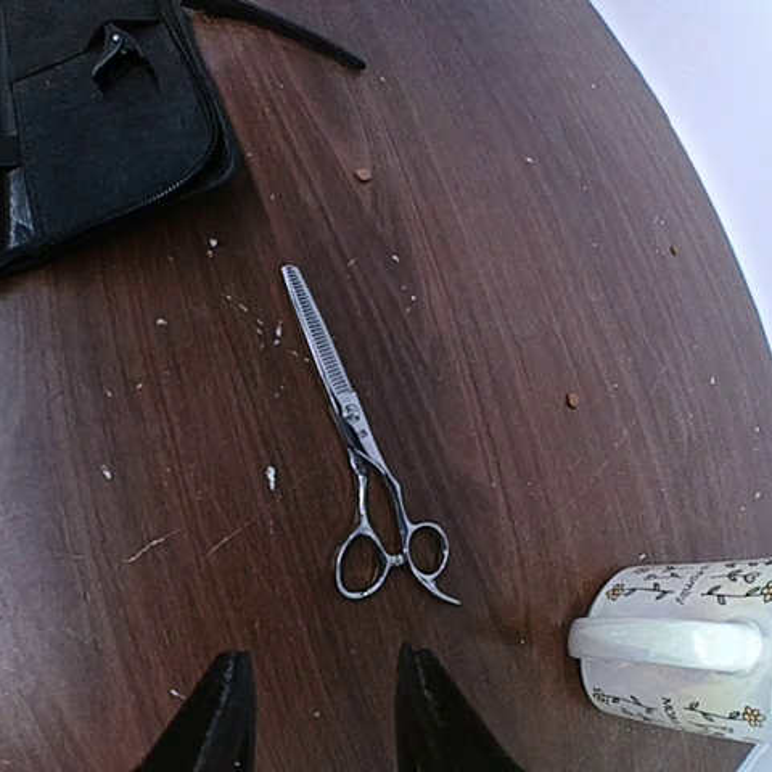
To shrink the gap between the black clip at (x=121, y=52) and the mug, which way in the picture should the black clip be slid, left or right?
right

To approach the mug from its side facing toward the gripper, should you come in from the left or right, in the camera's view?
left

Which side should I shove the black clip from, right or left, so it slides out of the frame across the closer side edge?
right

